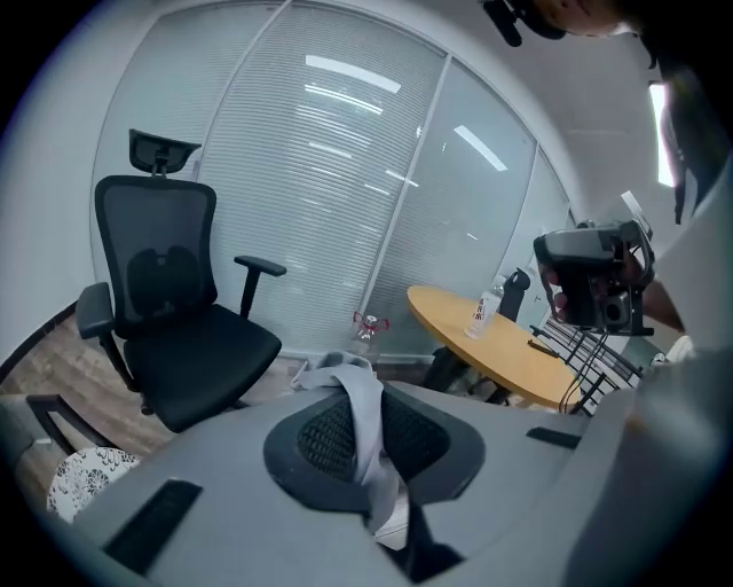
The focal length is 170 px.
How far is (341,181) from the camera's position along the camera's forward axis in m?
0.792

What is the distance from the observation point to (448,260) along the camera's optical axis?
1143mm

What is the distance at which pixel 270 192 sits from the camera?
2.391 feet

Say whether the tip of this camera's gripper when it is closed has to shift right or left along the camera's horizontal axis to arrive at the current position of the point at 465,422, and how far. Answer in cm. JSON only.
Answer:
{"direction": "right", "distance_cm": 3.2}

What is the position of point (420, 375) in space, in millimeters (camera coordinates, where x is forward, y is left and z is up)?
(1420, -481, -700)

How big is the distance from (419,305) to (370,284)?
0.438 metres

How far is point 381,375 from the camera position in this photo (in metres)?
1.305

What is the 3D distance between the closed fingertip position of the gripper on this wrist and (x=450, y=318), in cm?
65.1

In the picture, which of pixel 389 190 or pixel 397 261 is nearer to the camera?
pixel 389 190

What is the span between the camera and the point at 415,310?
0.653m

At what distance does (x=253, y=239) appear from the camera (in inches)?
31.66

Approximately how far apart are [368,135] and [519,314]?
7.211 feet

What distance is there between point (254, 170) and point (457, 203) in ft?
3.916

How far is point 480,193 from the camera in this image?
97.3 cm

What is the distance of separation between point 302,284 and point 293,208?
0.432 meters

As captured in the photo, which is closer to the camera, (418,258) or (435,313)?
(435,313)

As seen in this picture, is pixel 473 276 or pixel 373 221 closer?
pixel 373 221

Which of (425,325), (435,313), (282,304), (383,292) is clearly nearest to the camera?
(425,325)

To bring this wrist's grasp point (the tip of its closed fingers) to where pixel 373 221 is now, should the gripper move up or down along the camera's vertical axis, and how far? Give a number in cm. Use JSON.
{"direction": "up", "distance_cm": 47.3}

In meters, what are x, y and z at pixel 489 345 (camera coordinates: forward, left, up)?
(0.530, -0.439, -0.175)

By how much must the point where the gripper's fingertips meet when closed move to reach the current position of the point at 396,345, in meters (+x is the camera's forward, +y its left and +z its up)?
(1.286, -0.243, -0.355)

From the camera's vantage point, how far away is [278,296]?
97.9cm

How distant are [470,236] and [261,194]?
1.331 metres

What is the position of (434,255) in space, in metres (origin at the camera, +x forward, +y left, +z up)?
(1.100, -0.457, 0.279)

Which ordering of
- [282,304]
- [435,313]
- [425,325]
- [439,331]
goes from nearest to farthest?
[439,331], [425,325], [435,313], [282,304]

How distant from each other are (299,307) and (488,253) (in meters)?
1.471

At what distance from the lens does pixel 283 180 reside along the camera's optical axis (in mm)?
721
